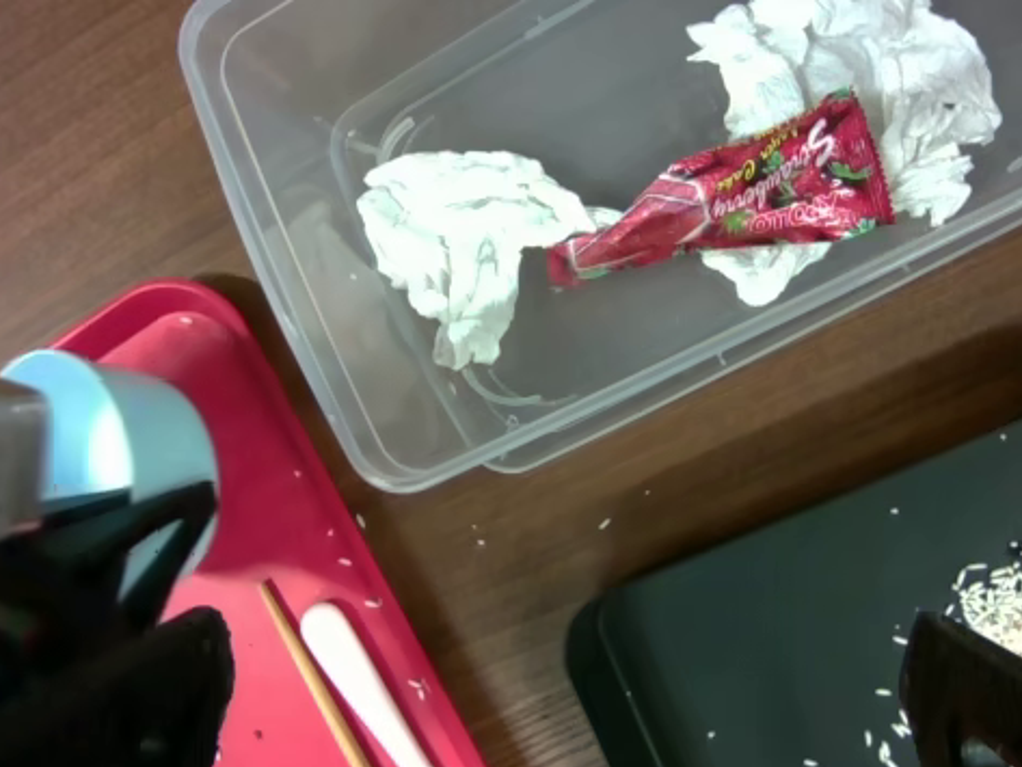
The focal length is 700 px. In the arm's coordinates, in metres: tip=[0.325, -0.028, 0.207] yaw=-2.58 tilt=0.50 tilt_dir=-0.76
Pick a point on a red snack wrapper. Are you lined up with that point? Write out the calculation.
Red snack wrapper: pixel (785, 186)
Going straight down, the gripper lands at: (634, 493)
Gap right in the picture: about 0.060 m
Gap up in the picture: about 0.122 m
Picture right, in the arm's axes = (cos(yaw), sin(yaw)) = (cos(-2.58), sin(-2.58)) = (-0.846, -0.533)
Picture up, in the arm's axes = (-sin(yaw), cos(yaw)) = (0.533, -0.846)
Move = gap right * picture right + gap up * picture up = 0.060 * (-0.846, -0.533) + 0.122 * (0.533, -0.846) = (0.014, -0.135) m
New position = tip + move = (0.325, -0.028) + (0.014, -0.135) = (0.339, -0.163) m
Distance to move = sqrt(0.014^2 + (-0.135)^2) = 0.136 m
Lined up (within 0.02 m)? 0.136 >= 0.02, so no
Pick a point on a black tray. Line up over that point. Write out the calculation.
Black tray: pixel (733, 655)
Going straight down, the gripper lands at: (634, 493)
Gap right in the picture: about 0.042 m
Gap up in the picture: about -0.069 m
Picture right, in the arm's axes = (cos(yaw), sin(yaw)) = (cos(-2.58), sin(-2.58)) = (-0.846, -0.533)
Picture up, in the arm's axes = (-sin(yaw), cos(yaw)) = (0.533, -0.846)
Move = gap right * picture right + gap up * picture up = 0.042 * (-0.846, -0.533) + (-0.069) * (0.533, -0.846) = (-0.072, 0.036) m
New position = tip + move = (0.325, -0.028) + (-0.072, 0.036) = (0.253, 0.008) m
Distance to move = sqrt((-0.072)^2 + 0.036^2) = 0.080 m
Already lined up (within 0.02 m)? 0.080 >= 0.02, so no
